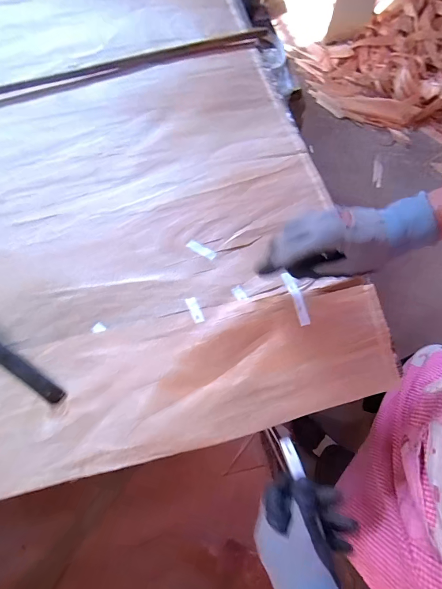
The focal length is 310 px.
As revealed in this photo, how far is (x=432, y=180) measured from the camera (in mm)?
1449

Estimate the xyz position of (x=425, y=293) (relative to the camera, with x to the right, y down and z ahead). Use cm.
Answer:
(82.5, -0.1, 121.5)

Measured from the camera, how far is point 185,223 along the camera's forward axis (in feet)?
1.555

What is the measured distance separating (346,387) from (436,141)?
67.85 inches

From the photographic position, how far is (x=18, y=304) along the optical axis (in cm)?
43.1

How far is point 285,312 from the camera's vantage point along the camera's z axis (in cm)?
41.7

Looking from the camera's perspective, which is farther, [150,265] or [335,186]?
[335,186]

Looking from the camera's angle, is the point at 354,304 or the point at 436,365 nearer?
the point at 354,304

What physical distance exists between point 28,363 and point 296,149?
1.718ft

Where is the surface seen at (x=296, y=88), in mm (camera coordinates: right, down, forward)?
(183, -490, 749)

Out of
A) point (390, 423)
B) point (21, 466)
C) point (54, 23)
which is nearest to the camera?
point (21, 466)

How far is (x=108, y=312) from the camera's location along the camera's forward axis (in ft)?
1.396

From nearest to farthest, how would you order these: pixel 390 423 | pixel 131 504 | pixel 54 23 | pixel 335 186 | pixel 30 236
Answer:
1. pixel 30 236
2. pixel 390 423
3. pixel 54 23
4. pixel 131 504
5. pixel 335 186

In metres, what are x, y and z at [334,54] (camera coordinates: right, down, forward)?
(0.634, -1.328, 1.736)

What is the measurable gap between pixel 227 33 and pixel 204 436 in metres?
0.736

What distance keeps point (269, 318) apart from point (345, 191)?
4.249ft

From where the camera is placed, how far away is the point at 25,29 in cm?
65.9

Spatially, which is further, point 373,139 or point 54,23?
point 373,139

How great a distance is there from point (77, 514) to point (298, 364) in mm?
997

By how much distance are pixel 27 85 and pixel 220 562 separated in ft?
4.144

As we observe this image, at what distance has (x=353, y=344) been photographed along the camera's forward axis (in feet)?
1.339

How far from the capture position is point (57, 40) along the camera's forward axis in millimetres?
638

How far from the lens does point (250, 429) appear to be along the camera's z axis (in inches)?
15.40
